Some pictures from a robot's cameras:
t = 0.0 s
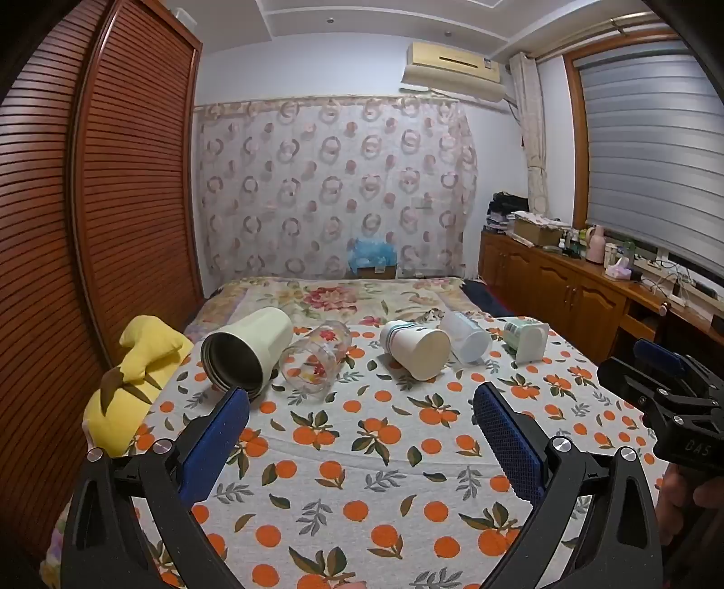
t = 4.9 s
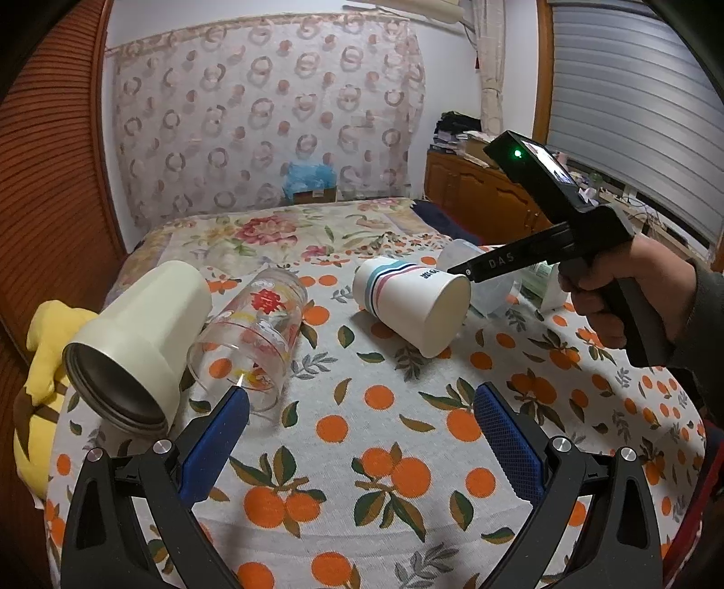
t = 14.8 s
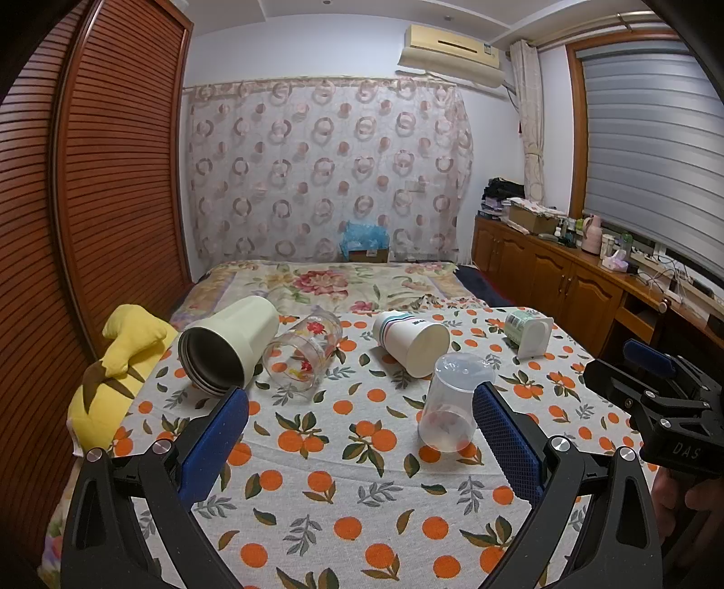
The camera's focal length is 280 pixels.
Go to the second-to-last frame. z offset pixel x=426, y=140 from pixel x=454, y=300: 1.77 m.
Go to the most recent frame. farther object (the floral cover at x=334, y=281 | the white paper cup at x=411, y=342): The floral cover.
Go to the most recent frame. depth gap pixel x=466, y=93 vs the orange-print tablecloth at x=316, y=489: 1.53 m.
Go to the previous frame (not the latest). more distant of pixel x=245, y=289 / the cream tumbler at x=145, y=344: Pixel x=245, y=289.
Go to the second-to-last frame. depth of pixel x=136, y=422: 0.14 m.
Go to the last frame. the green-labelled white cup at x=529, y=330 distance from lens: 0.35 m.
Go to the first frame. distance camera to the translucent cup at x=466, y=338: 0.37 m.
